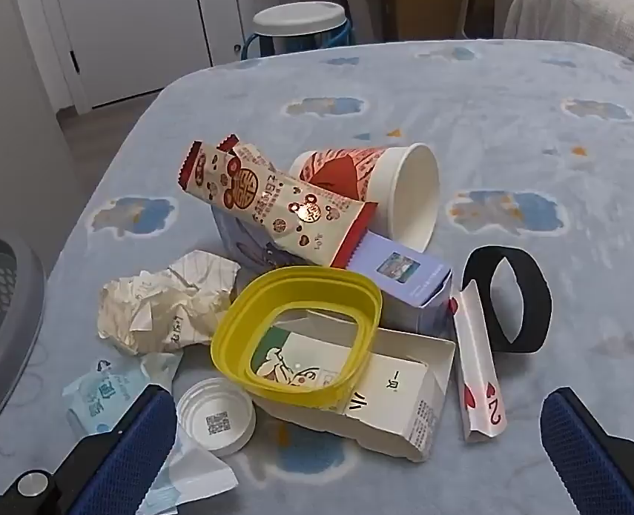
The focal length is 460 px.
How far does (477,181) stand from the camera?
330mm

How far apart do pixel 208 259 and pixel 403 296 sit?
11.4cm

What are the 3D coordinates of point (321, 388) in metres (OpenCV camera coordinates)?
(0.001, 0.052, 0.174)

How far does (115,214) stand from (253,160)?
0.188 meters

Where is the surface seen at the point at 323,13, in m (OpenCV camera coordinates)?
(0.006, -0.653, 1.096)

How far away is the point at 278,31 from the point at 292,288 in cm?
104.9

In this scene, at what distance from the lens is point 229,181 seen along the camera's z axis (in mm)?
246

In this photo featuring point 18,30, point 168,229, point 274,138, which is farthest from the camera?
point 18,30

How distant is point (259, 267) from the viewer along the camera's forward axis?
279 mm

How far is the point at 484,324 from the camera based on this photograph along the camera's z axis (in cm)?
20.9

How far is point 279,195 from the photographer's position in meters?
0.232

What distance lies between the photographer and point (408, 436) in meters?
0.171

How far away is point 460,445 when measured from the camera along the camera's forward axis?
18.7cm

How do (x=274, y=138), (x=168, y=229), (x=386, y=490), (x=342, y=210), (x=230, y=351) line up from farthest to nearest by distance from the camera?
(x=274, y=138)
(x=168, y=229)
(x=342, y=210)
(x=230, y=351)
(x=386, y=490)

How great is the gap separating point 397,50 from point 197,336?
0.506 m

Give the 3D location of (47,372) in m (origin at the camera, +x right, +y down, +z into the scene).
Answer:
(-0.174, 0.072, 0.248)

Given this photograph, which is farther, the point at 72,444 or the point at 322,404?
the point at 72,444

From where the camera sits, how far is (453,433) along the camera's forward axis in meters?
0.192

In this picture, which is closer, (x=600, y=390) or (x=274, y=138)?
(x=600, y=390)

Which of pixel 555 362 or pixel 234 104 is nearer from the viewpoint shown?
pixel 555 362

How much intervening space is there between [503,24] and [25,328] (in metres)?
1.266

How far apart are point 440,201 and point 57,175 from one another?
0.979 metres

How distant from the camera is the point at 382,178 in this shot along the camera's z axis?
0.785 ft
